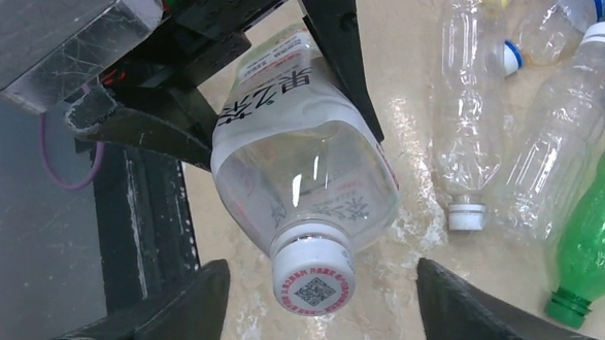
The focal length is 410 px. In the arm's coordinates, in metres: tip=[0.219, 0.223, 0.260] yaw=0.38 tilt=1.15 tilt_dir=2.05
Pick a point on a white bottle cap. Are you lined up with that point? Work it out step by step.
White bottle cap: pixel (312, 268)
Going straight down, the gripper lands at: (322, 269)
Gap right in the image: about 0.000 m
Gap up in the image: about -0.001 m
Image right, in the arm's axes = (cos(yaw), sin(yaw)) = (cos(0.38), sin(0.38)) = (0.929, 0.371)
Image up, in the arm's axes = (-sin(yaw), cos(yaw)) = (-0.371, 0.929)
Move = gap right * image right + gap up * image up = 0.000 * (0.929, 0.371) + (-0.001) * (-0.371, 0.929) = (0.000, -0.001) m
New position = tip + move = (0.219, 0.223) + (0.000, -0.001) = (0.219, 0.222) m
Length of the move = sqrt(0.000^2 + (-0.001)^2) = 0.001 m
Lined up (within 0.02 m)? 0.001 < 0.02, so yes
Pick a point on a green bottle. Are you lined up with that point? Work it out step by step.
Green bottle: pixel (603, 242)
Going straight down, the gripper lands at: (322, 269)
Gap right in the image: about 0.178 m
Gap up in the image: about 0.044 m
Image right, in the arm's axes = (cos(yaw), sin(yaw)) = (cos(0.38), sin(0.38)) = (0.929, 0.371)
Image up, in the arm's axes = (-sin(yaw), cos(yaw)) = (-0.371, 0.929)
Move = gap right * image right + gap up * image up = 0.178 * (0.929, 0.371) + 0.044 * (-0.371, 0.929) = (0.149, 0.107) m
New position = tip + move = (0.219, 0.223) + (0.149, 0.107) = (0.368, 0.330) m
Length of the move = sqrt(0.149^2 + 0.107^2) = 0.183 m
Lined up (within 0.02 m)? 0.183 >= 0.02, so no
